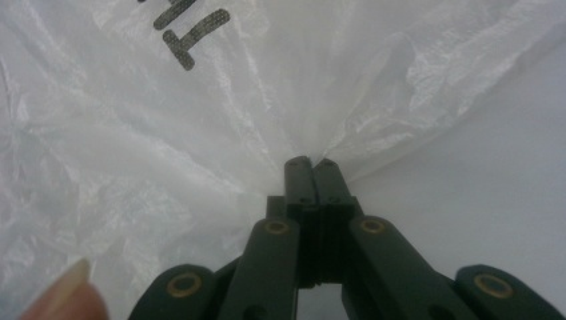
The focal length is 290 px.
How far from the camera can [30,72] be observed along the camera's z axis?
16.2 cm

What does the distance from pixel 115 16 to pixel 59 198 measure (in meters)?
0.099

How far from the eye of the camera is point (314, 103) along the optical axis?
0.418 ft

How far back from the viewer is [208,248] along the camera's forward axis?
12.8 cm

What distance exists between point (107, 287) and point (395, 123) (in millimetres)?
151

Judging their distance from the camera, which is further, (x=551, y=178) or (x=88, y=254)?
(x=88, y=254)

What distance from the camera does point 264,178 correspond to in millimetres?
129

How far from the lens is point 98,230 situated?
144 mm

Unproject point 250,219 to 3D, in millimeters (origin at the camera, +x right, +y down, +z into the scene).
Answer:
(-14, 25, 127)

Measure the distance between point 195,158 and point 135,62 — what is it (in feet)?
0.191

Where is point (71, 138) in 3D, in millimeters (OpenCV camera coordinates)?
(-114, -13, 155)

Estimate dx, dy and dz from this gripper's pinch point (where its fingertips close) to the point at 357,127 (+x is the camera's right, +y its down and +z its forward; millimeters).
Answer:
(22, -22, 9)

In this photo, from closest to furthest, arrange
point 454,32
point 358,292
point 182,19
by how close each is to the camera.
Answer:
point 358,292 → point 454,32 → point 182,19

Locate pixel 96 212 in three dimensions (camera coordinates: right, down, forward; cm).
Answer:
(-9.3, 2.6, 14.5)

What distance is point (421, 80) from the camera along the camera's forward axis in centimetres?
11.6

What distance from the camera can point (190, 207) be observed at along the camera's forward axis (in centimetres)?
13.5

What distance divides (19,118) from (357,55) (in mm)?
183

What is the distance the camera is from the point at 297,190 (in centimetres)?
8.9

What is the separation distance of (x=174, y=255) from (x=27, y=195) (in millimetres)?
95

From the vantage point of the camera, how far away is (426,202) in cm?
12.9

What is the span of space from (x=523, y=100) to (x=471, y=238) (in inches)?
2.38

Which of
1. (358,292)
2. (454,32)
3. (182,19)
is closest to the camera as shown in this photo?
(358,292)

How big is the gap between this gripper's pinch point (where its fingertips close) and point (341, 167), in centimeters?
2.0

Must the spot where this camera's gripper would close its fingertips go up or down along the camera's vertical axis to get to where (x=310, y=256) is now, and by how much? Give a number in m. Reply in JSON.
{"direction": "down", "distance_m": 0.019}

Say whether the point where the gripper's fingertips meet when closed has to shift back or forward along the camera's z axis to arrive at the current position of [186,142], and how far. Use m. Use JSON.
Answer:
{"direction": "forward", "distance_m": 0.026}

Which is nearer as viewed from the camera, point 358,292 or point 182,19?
point 358,292

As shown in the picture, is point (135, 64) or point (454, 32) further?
point (135, 64)
